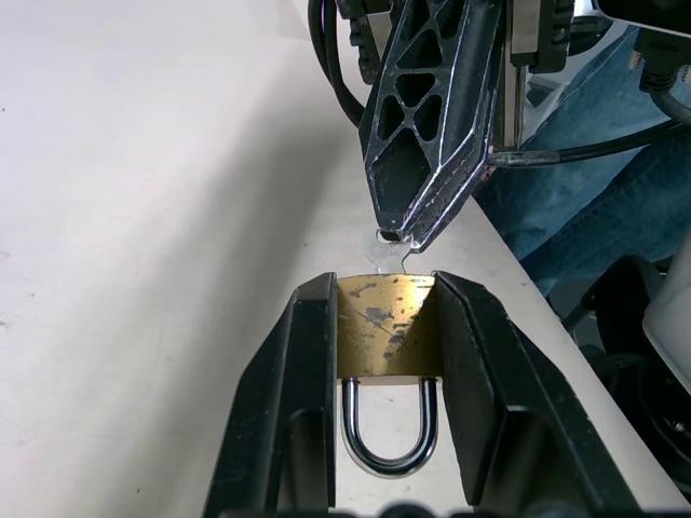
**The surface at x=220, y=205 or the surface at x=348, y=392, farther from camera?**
The surface at x=220, y=205.

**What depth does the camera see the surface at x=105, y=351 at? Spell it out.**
Nineteen centimetres.

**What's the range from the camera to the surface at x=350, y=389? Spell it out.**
Nine centimetres.

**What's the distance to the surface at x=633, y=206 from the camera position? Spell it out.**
Fifty-four centimetres.

